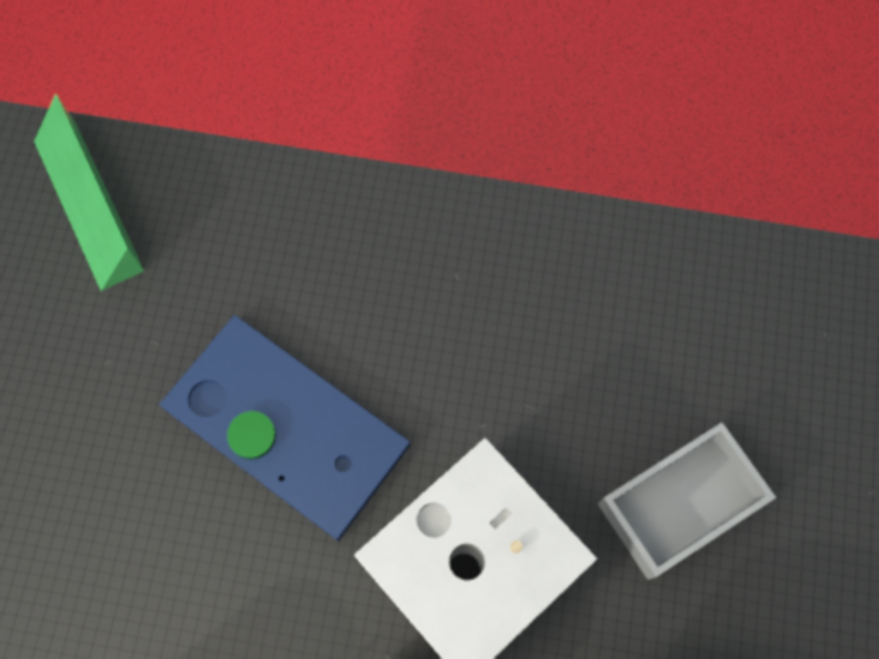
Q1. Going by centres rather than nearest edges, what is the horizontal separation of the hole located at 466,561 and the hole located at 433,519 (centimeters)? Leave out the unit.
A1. 3.5

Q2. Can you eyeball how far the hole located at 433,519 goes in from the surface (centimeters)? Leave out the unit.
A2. 1.1

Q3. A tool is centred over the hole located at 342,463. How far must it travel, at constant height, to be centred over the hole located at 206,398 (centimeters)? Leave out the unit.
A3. 11.4

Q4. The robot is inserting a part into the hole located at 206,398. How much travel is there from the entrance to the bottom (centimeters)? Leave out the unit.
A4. 0.6

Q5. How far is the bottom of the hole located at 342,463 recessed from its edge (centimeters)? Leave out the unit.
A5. 0.7

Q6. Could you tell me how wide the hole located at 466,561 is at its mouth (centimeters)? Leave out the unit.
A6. 2.4

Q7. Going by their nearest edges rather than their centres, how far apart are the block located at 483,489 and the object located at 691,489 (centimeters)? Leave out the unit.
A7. 3.5

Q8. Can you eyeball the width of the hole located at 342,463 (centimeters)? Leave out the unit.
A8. 1.3

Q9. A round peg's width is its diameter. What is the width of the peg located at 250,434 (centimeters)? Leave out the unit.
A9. 3.4

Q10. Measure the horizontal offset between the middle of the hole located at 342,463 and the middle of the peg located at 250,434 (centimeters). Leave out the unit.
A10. 7.0

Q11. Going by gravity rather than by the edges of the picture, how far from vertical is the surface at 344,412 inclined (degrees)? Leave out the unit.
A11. 90

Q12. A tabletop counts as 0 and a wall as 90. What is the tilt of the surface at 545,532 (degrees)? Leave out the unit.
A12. 0

